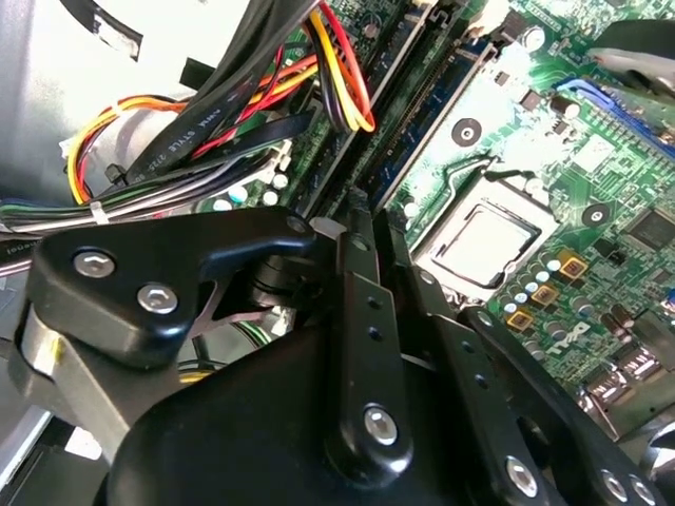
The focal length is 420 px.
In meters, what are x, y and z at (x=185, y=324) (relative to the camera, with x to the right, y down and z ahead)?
(-0.025, 0.012, 0.068)

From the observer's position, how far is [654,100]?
0.374 ft

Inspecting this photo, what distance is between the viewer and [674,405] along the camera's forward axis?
179mm

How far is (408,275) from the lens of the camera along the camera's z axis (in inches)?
4.84

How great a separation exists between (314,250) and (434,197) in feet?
0.27

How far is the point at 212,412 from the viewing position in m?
0.06

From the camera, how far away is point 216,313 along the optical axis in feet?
0.33

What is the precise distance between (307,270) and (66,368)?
2.22 inches

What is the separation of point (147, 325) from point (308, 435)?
0.03 m

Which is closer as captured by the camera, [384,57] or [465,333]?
[465,333]

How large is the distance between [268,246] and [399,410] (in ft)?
0.17

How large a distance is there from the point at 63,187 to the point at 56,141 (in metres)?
0.02

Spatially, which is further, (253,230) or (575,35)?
(575,35)

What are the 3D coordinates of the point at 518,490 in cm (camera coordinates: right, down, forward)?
(2.7, 3.5, 6.1)

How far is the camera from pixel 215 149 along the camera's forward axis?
11.6 centimetres

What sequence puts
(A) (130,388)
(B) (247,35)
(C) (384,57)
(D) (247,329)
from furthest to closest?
(D) (247,329) → (C) (384,57) → (B) (247,35) → (A) (130,388)

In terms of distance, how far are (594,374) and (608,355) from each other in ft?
0.05

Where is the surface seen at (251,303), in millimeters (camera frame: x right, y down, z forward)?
(-22, 13, 108)

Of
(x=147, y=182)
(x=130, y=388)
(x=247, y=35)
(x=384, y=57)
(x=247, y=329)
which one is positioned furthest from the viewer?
(x=247, y=329)

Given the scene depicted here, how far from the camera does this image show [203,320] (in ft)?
0.30

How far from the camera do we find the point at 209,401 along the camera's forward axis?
0.06 meters

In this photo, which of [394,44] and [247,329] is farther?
[247,329]

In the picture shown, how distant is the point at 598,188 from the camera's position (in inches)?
7.03
